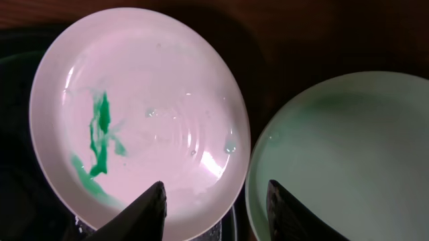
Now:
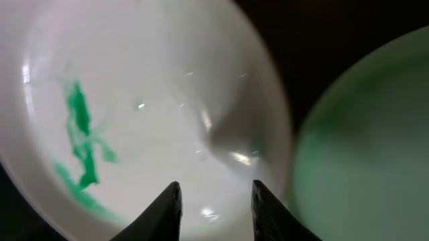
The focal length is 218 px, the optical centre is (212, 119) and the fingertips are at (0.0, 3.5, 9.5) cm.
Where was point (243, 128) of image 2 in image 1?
[220, 134]
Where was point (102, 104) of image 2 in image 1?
[121, 110]
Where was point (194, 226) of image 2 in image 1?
[180, 209]
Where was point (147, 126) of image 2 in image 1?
[152, 129]
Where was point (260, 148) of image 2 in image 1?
[233, 150]
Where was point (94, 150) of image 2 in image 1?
[108, 145]
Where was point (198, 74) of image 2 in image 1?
[194, 95]
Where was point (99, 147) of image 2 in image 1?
[113, 143]
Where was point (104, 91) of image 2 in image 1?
[124, 101]
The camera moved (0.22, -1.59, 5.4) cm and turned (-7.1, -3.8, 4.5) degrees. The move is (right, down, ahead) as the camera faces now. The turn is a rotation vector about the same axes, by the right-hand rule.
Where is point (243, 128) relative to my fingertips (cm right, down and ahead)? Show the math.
Same point in image 1: (220, 134)
Lens distortion: small
Corrected for the turn = (220, 134) rotated by (7.1, 3.8, -4.5) degrees = (235, 106)
Parallax in y = 106 − 128 = -22 px
Pixels from centre = 106 − 119 = -13 px
Depth = (focal length × move down − pixels from centre × move ahead) ÷ parallax = (218 × (-1.59) − (-13) × 5.4) ÷ (-22) = (-346.62 − (-70.2)) ÷ (-22) = -276.42 ÷ (-22) = 12.6 cm
Right of the camera = (x − centre x) × depth ÷ focal length = (243 − 212) × 12.6 ÷ 218 = 1.8 cm
Down from the camera = (y − centre y) × depth ÷ focal length = (128 − 119) × 12.6 ÷ 218 = 0.5 cm
Offset = (right, down, depth) − fingertips = (1.8, 0.5, 12.6) − (0.0, 3.5, 9.5) = (1.8, -3.0, 3.1) cm
Would closing now pinch that exact spot? no
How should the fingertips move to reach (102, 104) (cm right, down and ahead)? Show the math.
Same point in image 1: (121, 110)
Lens distortion: small
Corrected for the turn = (121, 110) rotated by (7.1, 3.8, -4.5) degrees = (135, 90)
Parallax in x = 135 − 102 = 33 px
Pixels from centre = 135 − 212 = -77 px
Depth = (focal length × move right − pixels from centre × move ahead) ÷ parallax = (218 × 0.22 − (-77) × 5.4) ÷ 33 = (47.96 − (-415.8)) ÷ 33 = 463.76 ÷ 33 = 14.1 cm
Right of the camera = (x − centre x) × depth ÷ focal length = (102 − 212) × 14.1 ÷ 218 = -7.1 cm
Down from the camera = (y − centre y) × depth ÷ focal length = (104 − 119) × 14.1 ÷ 218 = -1.0 cm
Offset = (right, down, depth) − fingertips = (-7.1, -1.0, 14.1) − (0.0, 3.5, 9.5) = (-7.1, -4.5, 4.6) cm
Would closing now pinch that exact spot? no
